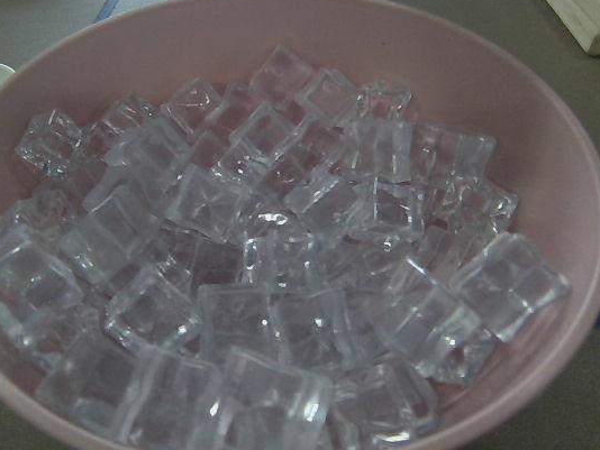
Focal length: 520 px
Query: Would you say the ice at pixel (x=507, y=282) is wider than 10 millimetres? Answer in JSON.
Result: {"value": true}
